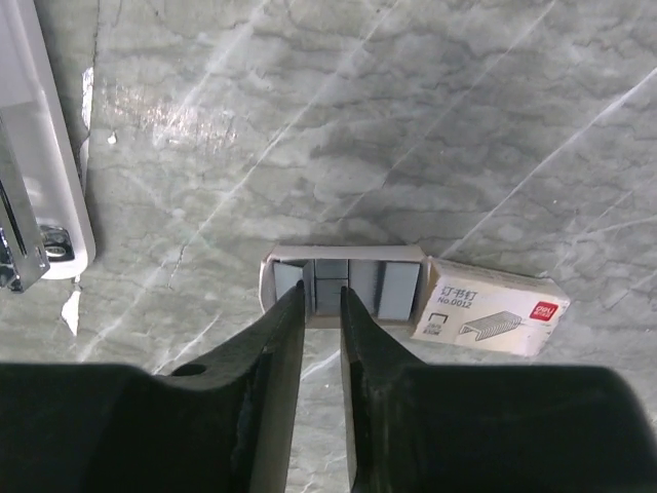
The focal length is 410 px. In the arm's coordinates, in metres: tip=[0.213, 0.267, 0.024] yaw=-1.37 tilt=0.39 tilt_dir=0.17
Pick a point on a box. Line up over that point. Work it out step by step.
Box: pixel (455, 303)
Where the gripper would land: (321, 285)
Error right in the image ≈ 0.048 m
Error up in the image ≈ -0.003 m
Image right, in the arm's axes = (cos(yaw), sin(yaw)) = (cos(-1.37), sin(-1.37)) = (0.199, -0.980)
Image up, in the arm's axes = (-sin(yaw), cos(yaw)) = (0.980, 0.199)
Move = error right × image right + error up × image up = 0.048 × (0.199, -0.980) + (-0.003) × (0.980, 0.199) = (0.007, -0.048) m
New position = tip + move = (0.213, 0.267) + (0.007, -0.048) = (0.220, 0.219) m
Distance to move = √(0.007² + (-0.048)²) = 0.049 m
Lined up already (within 0.02 m)? 0.049 ≥ 0.02, so no
